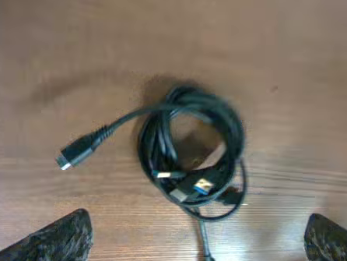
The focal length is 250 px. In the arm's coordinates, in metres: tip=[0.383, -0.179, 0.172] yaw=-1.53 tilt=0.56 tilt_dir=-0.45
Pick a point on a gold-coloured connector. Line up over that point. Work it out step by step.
Gold-coloured connector: at (201, 185)
Going straight down, the gripper lands at: (154, 173)
Error right in the image ≈ 0.048 m
Error up in the image ≈ -0.011 m
Image right, in the arm's axes = (cos(yaw), sin(yaw)) = (cos(-1.53), sin(-1.53)) = (0.041, -0.999)
Image up, in the arm's axes = (-sin(yaw), cos(yaw)) = (0.999, 0.041)
Move = error right × image right + error up × image up = 0.048 × (0.041, -0.999) + (-0.011) × (0.999, 0.041) = (-0.009, -0.048) m
Goal = tip + move = (0.383, -0.179) + (-0.009, -0.048) = (0.374, -0.227) m
Length of the move = √((-0.009)² + (-0.048)²) = 0.049 m
Lined up before the move (within 0.02 m)? 0.049 ≥ 0.02, so no
